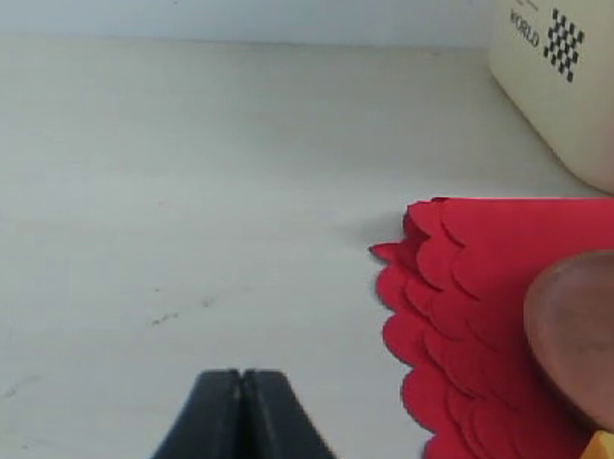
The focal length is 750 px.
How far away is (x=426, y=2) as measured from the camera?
66.7cm

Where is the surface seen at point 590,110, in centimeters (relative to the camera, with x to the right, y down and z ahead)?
(17.3, -7.3, 48.4)

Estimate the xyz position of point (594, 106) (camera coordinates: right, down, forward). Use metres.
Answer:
(0.174, -0.075, 0.480)

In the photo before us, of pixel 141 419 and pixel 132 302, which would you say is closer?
pixel 141 419

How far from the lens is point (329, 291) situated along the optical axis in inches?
15.76

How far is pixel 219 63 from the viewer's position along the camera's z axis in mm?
633

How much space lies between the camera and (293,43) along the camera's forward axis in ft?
2.235

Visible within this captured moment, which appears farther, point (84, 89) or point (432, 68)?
point (432, 68)

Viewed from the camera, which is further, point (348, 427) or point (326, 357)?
point (326, 357)

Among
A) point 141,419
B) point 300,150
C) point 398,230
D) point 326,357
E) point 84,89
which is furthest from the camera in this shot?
point 84,89

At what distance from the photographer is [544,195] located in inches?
19.60

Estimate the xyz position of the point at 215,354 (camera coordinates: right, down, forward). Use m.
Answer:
(-0.044, 0.059, 0.356)

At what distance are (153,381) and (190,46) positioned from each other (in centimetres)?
39.6

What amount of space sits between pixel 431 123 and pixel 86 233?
0.900 ft

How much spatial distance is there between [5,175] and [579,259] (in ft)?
1.121

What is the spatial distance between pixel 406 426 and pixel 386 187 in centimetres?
19.4

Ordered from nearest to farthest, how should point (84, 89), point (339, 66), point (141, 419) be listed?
1. point (141, 419)
2. point (84, 89)
3. point (339, 66)

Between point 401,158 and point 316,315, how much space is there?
0.587 feet

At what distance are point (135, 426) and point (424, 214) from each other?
0.216m

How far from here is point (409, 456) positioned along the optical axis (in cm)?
31.8

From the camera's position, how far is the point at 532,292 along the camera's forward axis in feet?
1.277

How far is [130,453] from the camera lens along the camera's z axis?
0.307 m

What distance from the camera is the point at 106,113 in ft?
1.780
